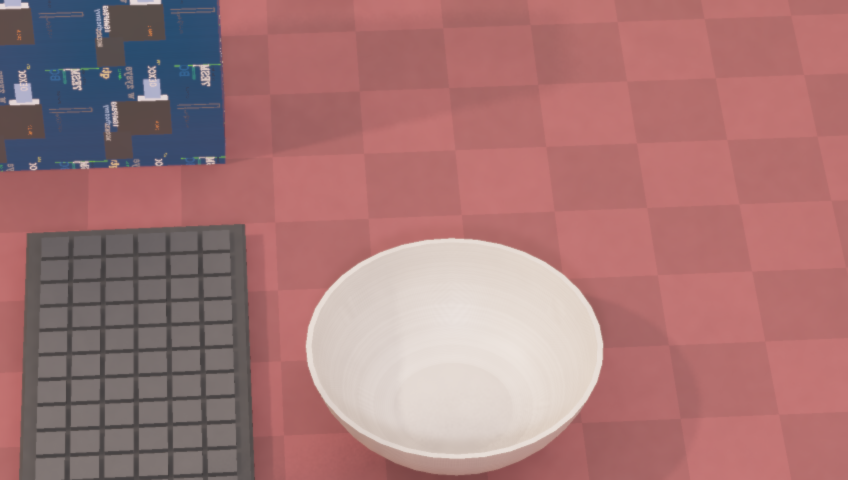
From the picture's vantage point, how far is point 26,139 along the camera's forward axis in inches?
73.75

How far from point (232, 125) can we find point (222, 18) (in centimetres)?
10.0

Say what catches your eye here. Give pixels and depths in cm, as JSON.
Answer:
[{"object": "bowl", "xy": [454, 354], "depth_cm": 178.3}]

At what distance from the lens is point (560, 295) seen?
5.768 feet

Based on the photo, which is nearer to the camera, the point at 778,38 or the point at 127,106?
the point at 127,106

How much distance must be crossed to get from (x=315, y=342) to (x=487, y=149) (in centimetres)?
23.7

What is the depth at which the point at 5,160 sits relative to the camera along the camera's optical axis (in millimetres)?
1885

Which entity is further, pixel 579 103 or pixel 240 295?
pixel 579 103

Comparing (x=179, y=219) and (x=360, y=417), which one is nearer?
(x=360, y=417)

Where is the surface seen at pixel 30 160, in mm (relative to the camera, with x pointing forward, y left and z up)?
(1886, 240, 49)

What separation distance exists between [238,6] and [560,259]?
0.993ft

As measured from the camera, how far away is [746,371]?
5.849 feet

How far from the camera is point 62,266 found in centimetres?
181.3

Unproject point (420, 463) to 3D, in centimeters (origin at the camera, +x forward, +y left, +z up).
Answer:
(167.4, 0.2, -12.1)

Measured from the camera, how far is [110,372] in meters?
1.756

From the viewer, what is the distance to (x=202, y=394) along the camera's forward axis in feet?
5.737

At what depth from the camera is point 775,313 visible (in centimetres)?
181.5

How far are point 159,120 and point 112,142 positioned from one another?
0.034m
